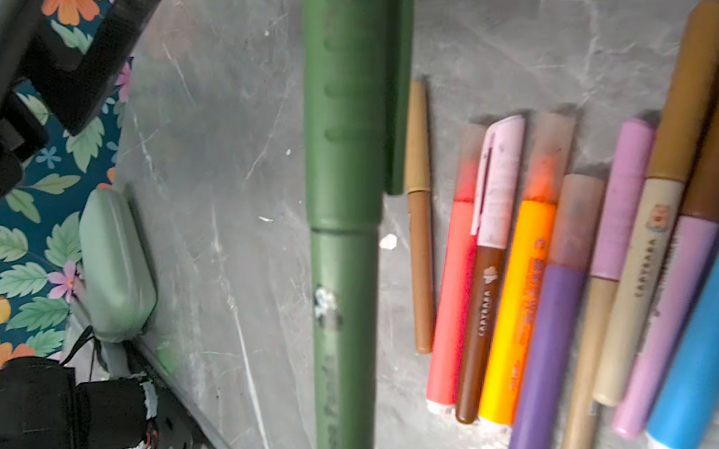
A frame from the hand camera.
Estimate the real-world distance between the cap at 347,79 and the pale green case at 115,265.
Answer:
~48.2 centimeters
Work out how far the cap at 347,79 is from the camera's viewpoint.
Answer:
~7.0 centimeters
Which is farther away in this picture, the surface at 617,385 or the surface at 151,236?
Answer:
The surface at 151,236
